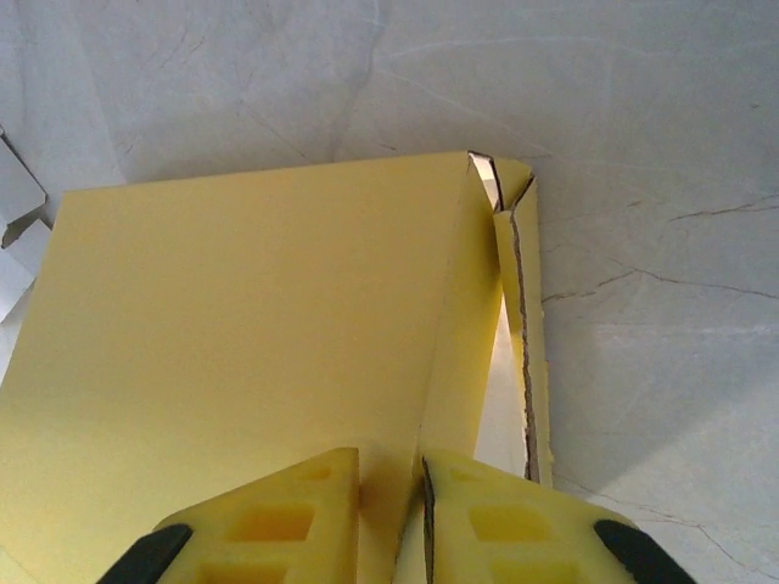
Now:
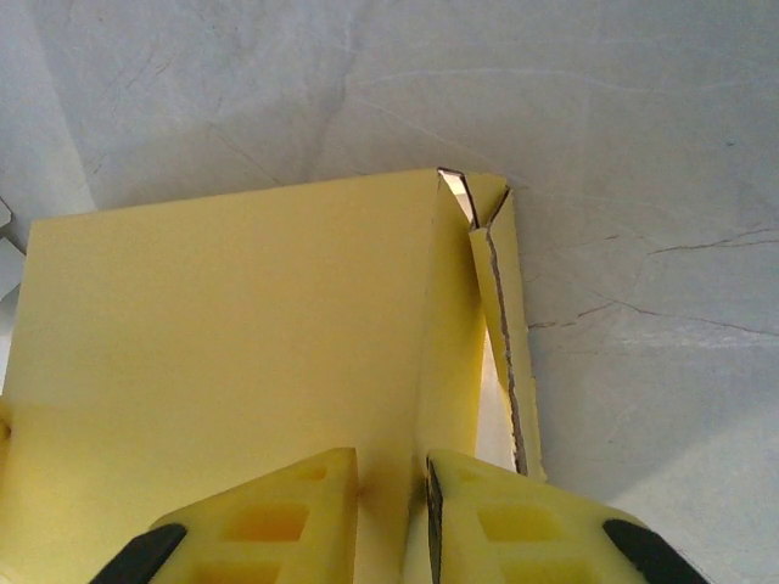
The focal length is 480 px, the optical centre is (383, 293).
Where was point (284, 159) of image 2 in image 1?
[311, 134]
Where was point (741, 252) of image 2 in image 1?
[764, 216]
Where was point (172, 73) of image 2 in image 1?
[204, 51]
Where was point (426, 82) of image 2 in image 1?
[452, 52]
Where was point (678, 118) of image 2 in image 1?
[702, 81]
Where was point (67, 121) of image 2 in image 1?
[102, 101]
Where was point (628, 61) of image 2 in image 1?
[653, 25]
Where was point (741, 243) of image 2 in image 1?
[765, 207]
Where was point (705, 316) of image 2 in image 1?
[726, 283]
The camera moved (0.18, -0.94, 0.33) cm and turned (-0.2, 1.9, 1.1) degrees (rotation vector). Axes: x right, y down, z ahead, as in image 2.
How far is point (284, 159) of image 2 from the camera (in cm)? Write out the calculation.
In image 1: (311, 134)
Lens distortion: small
Corrected for the turn = (311, 134) rotated by (0.2, -1.9, -1.1) degrees = (291, 133)
Parallax in y = 133 - 159 = -26 px
Pixels from centre = 133 - 293 = -160 px
Depth = (focal length * move down - pixels from centre * move ahead) / parallax = (480 * (-0.94) - (-160) * 0.33) / (-26) = (-451.2 - (-52.8)) / (-26) = -398.4 / (-26) = 15.3 cm
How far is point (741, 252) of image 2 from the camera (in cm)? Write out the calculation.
In image 1: (764, 216)
Lens distortion: small
Corrected for the turn = (764, 216) rotated by (0.2, -1.9, -1.1) degrees = (737, 209)
Parallax in y = 209 - 252 = -43 px
Pixels from centre = 209 - 293 = -84 px
Depth = (focal length * move down - pixels from centre * move ahead) / parallax = (480 * (-0.94) - (-84) * 0.33) / (-43) = (-451.2 - (-27.72)) / (-43) = -423.48 / (-43) = 9.8 cm
